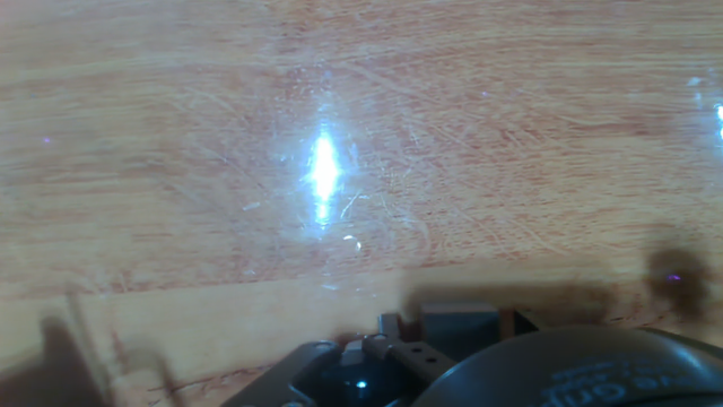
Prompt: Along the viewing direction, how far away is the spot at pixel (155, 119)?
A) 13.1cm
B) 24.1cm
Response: B

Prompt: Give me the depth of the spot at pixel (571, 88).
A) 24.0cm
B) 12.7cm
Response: A

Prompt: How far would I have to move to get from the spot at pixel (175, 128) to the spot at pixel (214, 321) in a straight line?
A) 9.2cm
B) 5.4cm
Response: A

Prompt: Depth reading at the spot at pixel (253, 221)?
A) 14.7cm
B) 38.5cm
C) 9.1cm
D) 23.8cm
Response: D

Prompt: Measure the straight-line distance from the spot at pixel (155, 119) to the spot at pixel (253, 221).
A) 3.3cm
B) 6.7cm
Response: B

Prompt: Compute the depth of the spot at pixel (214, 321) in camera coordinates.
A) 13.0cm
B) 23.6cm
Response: B

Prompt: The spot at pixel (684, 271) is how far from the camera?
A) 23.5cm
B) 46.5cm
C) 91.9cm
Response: A

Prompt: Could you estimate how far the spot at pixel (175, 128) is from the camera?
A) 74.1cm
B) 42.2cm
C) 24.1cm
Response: C

